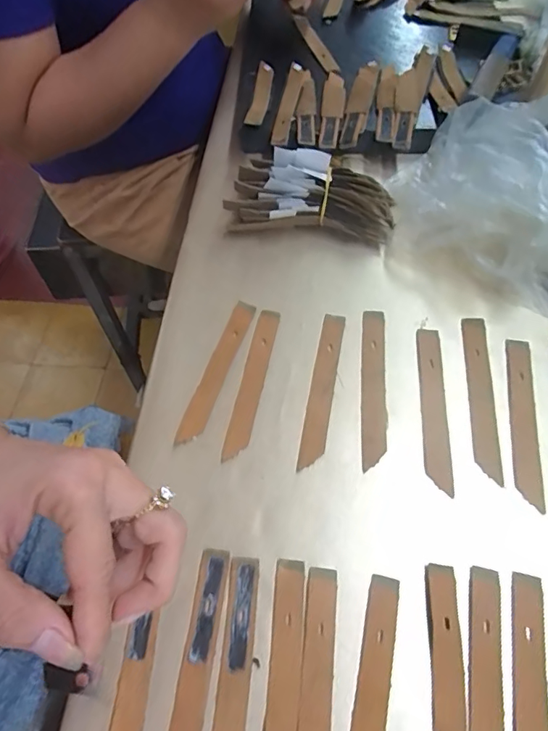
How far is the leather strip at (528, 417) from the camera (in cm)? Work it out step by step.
Edge pixels: (514, 340), (530, 504)
True span ≈ 11.4 cm
Span in the image = √((530 − 514)² + (504 − 340)²) = 165 px
Focal length ≈ 470 px
Distance from the camera = focal length × true span / span in the image = 470 × 11.4 / 165 = 32.5 cm
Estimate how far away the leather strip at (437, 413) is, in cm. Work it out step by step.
Edge pixels: (424, 329), (440, 489)
True span ≈ 11.4 cm
Span in the image = √((440 − 424)² + (489 − 329)²) = 161 px
Distance from the camera = focal length × true span / span in the image = 470 × 11.4 / 161 = 33.3 cm
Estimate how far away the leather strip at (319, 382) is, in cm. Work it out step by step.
Edge pixels: (335, 316), (309, 466)
True span ≈ 11.1 cm
Span in the image = √((335 − 309)² + (466 − 316)²) = 152 px
Distance from the camera = focal length × true span / span in the image = 470 × 11.1 / 152 = 34.3 cm
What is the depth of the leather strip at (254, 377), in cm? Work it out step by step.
Edge pixels: (272, 312), (232, 458)
True span ≈ 11.3 cm
Span in the image = √((272 − 232)² + (458 − 312)²) = 151 px
Distance from the camera = focal length × true span / span in the image = 470 × 11.3 / 151 = 35.2 cm
